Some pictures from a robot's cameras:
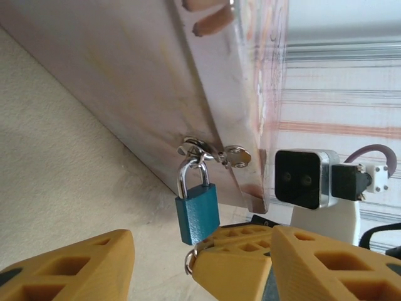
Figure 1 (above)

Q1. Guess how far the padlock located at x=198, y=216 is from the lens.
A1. about 12.1 cm

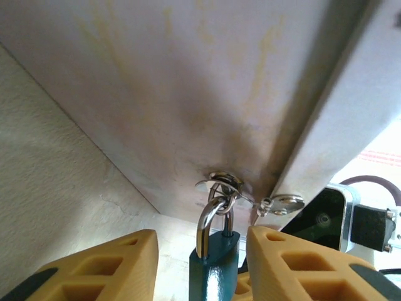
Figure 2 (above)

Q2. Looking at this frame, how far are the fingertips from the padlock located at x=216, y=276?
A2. about 1.5 cm

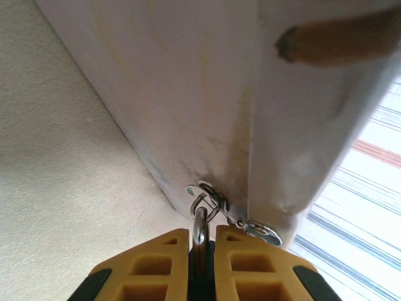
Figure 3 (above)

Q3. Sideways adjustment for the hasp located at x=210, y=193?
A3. right by 0.4 cm

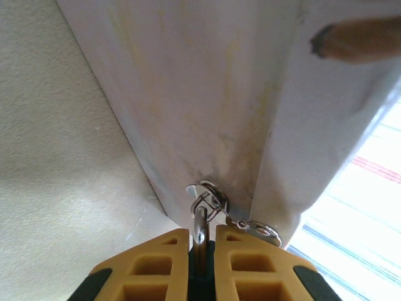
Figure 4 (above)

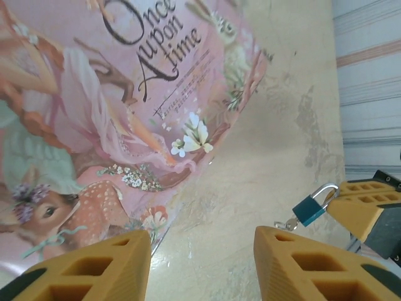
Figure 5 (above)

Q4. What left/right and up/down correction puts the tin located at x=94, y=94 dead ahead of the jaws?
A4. left by 5.7 cm, then up by 4.1 cm

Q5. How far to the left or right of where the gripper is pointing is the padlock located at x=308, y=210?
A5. right by 10.4 cm

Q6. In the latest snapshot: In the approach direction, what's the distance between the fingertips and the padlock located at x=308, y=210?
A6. about 11.5 cm

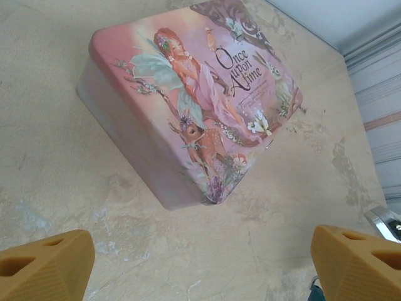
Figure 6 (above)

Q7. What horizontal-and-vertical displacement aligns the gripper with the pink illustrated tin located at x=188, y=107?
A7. left by 1.1 cm, then up by 0.8 cm

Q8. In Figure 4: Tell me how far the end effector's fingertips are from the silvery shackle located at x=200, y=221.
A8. about 1.3 cm

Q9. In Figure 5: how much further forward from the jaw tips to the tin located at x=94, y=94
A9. about 6.2 cm

